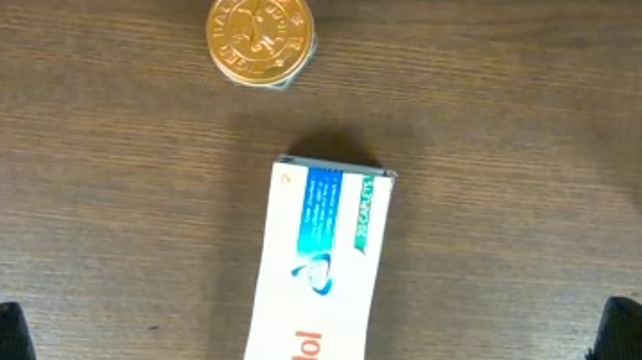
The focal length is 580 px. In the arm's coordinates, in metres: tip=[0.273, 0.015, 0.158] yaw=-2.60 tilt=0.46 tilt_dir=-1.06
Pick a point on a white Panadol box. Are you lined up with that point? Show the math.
White Panadol box: at (318, 314)
Going straight down, the gripper lands at: (311, 215)
Gap right in the image: about 0.003 m
Gap up in the image: about -0.039 m
Image right, in the arm's axes = (cos(yaw), sin(yaw)) = (cos(-2.60), sin(-2.60)) = (-0.857, -0.516)
Image up, in the arm's axes = (-sin(yaw), cos(yaw)) = (0.516, -0.857)
Move = gap right * image right + gap up * image up = 0.003 * (-0.857, -0.516) + (-0.039) * (0.516, -0.857) = (-0.023, 0.032) m
Goal = tip + move = (0.273, 0.015) + (-0.023, 0.032) = (0.250, 0.047) m
Length of the move = sqrt((-0.023)^2 + 0.032^2) = 0.039 m
Lined up (within 0.02 m)? 0.039 >= 0.02, so no
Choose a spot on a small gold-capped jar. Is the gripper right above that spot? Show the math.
Small gold-capped jar: at (260, 31)
Going straight down, the gripper lands at: (311, 215)
Gap right in the image: about -0.020 m
Gap up in the image: about 0.070 m
Image right, in the arm's axes = (cos(yaw), sin(yaw)) = (cos(-2.60), sin(-2.60)) = (-0.857, -0.516)
Image up, in the arm's axes = (-sin(yaw), cos(yaw)) = (0.516, -0.857)
Move = gap right * image right + gap up * image up = -0.020 * (-0.857, -0.516) + 0.070 * (0.516, -0.857) = (0.053, -0.050) m
Goal = tip + move = (0.273, 0.015) + (0.053, -0.050) = (0.326, -0.035) m
Length of the move = sqrt(0.053^2 + (-0.050)^2) = 0.073 m
Lined up (within 0.02 m)? 0.073 >= 0.02, so no
